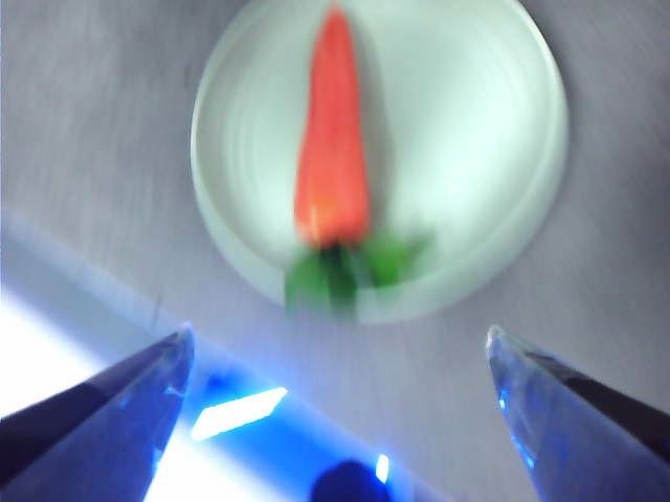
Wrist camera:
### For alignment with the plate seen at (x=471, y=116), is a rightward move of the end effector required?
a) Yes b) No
a) Yes

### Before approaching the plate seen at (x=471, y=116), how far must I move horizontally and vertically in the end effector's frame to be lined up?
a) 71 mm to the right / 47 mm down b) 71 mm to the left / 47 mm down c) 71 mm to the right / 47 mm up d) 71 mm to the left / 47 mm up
c) 71 mm to the right / 47 mm up

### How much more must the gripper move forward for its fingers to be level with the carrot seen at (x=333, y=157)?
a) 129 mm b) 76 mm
a) 129 mm

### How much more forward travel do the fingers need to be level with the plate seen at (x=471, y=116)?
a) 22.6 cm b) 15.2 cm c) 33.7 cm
b) 15.2 cm

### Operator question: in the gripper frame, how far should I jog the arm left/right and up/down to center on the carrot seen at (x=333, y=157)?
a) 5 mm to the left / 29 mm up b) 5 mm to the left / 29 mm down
a) 5 mm to the left / 29 mm up

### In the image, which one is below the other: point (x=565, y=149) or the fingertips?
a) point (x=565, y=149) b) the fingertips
b) the fingertips

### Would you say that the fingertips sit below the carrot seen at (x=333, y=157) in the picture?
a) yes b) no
a) yes

